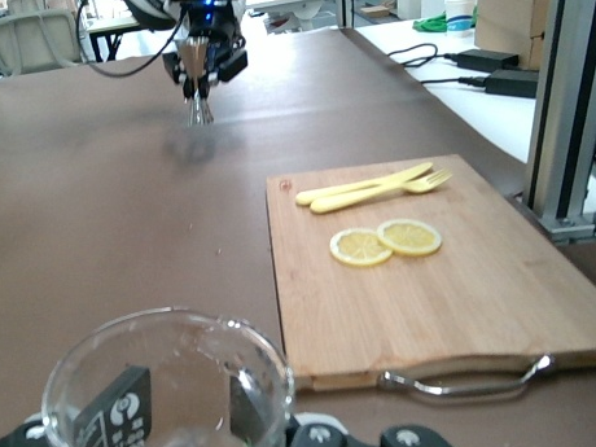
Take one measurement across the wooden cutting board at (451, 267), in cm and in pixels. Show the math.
Physical size ≈ 23.9 cm
Edge pixels: (276, 283), (562, 257)
Apparent size = sqrt((562 - 276)^2 + (283 - 257)^2) = 287 px
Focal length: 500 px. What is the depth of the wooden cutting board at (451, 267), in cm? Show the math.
Depth = focal length * physical size / apparent size = 500 * 23.9 / 287 = 41.6 cm
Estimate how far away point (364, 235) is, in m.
0.480
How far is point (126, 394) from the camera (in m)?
0.132
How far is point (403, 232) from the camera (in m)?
0.472
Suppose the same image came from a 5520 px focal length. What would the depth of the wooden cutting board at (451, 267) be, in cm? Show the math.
Depth = focal length * physical size / apparent size = 5520 * 23.9 / 287 = 459.7 cm
